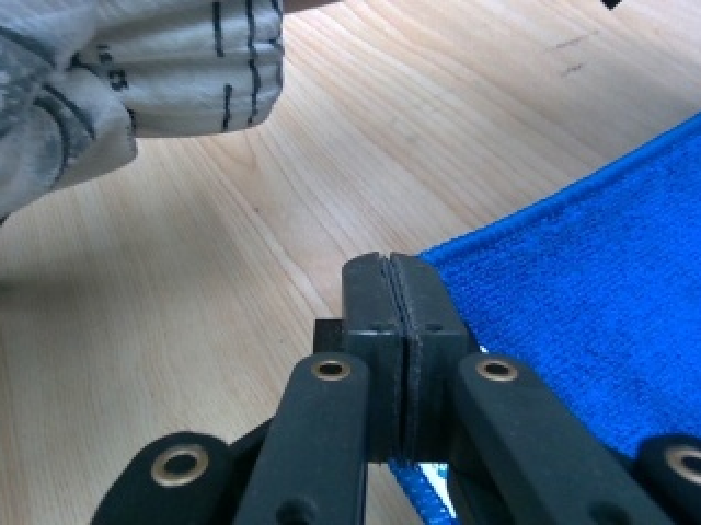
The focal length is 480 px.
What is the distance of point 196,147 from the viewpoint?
0.235 m

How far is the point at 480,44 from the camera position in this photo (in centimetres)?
27.2

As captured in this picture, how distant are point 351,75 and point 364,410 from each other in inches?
9.25

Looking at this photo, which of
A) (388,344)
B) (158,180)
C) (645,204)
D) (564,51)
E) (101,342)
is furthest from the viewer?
(564,51)

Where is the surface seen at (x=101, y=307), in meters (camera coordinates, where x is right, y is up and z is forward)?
(-0.096, -0.017, 0.181)

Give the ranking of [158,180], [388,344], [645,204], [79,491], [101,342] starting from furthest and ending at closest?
[158,180], [645,204], [101,342], [79,491], [388,344]

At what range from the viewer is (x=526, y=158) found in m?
0.213

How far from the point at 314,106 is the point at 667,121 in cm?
16.9

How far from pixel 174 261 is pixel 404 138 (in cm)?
11.9

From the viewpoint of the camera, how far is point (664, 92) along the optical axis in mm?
234

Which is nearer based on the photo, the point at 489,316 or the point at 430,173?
the point at 489,316

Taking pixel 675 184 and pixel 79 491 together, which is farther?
pixel 675 184

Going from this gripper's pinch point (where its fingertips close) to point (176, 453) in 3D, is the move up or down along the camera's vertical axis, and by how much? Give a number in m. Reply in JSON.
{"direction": "down", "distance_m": 0.017}

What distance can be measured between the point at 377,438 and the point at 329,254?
0.375ft

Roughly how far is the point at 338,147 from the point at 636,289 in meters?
0.138

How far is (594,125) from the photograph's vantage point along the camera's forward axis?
223mm

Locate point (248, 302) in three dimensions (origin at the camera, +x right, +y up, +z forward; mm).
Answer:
(-38, -15, 178)

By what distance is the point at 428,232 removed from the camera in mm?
192

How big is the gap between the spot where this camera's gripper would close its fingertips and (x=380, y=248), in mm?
77

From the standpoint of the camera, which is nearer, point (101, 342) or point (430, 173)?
point (101, 342)

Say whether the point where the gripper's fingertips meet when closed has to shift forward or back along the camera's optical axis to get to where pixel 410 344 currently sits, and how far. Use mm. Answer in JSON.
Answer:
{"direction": "back", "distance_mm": 33}

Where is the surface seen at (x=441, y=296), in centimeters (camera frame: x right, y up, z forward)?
(1.7, -0.6, 8.9)

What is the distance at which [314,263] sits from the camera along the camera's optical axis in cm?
18.7

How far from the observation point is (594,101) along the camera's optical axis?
9.18 inches

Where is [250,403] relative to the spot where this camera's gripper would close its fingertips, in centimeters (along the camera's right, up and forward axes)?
(-3.9, -4.0, 4.2)

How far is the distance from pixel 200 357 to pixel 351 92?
0.160 metres

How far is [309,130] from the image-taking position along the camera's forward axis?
0.237m
